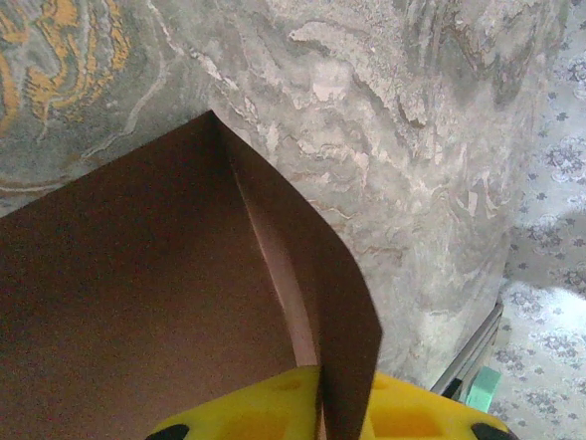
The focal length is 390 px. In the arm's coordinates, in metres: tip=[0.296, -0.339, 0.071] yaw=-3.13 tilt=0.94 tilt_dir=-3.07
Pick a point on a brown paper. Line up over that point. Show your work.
Brown paper: pixel (177, 278)
Where the gripper would land: (198, 316)
Error right in the image ~ -0.004 m
Error up in the image ~ 0.016 m
Image right, in the arm's axes = (cos(yaw), sin(yaw)) = (cos(-3.13), sin(-3.13)) = (-1.000, -0.012)
Image up, in the arm's axes = (-sin(yaw), cos(yaw)) = (0.012, -1.000)
Move = error right * image right + error up * image up = -0.004 * (-1.000, -0.012) + 0.016 * (0.012, -1.000) = (0.004, -0.016) m
Target = tip + move = (0.296, -0.339) + (0.004, -0.016) = (0.300, -0.355) m
Length of the move = sqrt(0.004**2 + (-0.016)**2) = 0.016 m
Already lined up (within 0.02 m)? 0.016 < 0.02, so yes
